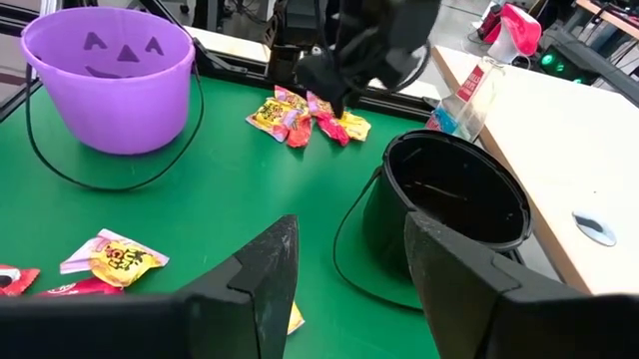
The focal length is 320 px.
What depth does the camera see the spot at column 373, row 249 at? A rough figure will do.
412 millimeters.
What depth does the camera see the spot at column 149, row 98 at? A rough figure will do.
369 millimeters.
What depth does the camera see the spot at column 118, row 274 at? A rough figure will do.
308 millimeters.
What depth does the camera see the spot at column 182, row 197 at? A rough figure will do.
414 millimeters.
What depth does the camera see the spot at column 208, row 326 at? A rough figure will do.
42 millimeters.
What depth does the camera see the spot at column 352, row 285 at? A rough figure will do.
390 millimeters.
